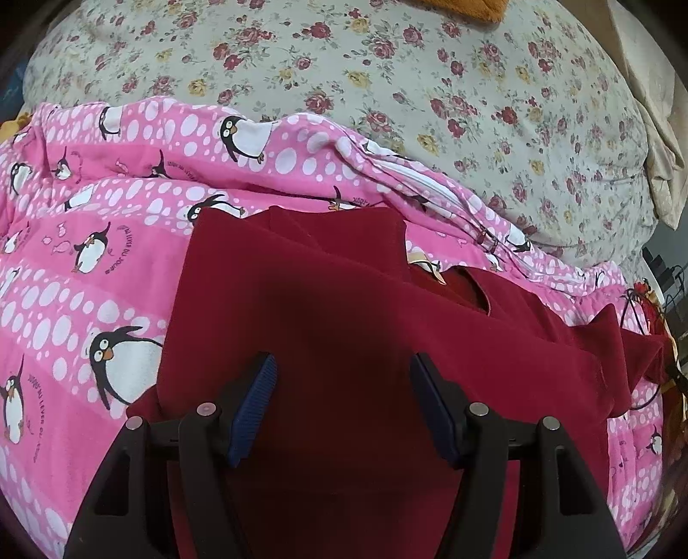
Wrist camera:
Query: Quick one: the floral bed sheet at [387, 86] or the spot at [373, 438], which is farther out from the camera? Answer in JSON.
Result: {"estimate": "floral bed sheet at [387, 86]"}
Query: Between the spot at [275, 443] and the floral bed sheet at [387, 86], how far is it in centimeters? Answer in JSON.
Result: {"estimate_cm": 31.8}
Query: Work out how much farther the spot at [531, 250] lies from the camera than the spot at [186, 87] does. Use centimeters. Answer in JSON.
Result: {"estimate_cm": 8.9}
